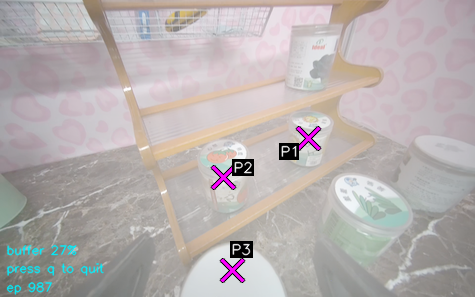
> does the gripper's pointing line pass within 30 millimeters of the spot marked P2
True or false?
False.
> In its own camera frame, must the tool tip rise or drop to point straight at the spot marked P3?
To be aimed dead at the spot marked P3, I should move in my camera view down.
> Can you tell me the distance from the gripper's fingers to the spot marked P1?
The Euclidean distance from the gripper fingertips to the spot marked P1 is 287 millimeters.
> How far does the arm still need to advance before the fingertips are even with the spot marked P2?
The gripper's remaining advance to be level with the spot marked P2 is 131 millimeters.
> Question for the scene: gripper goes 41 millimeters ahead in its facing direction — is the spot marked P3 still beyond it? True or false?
False.
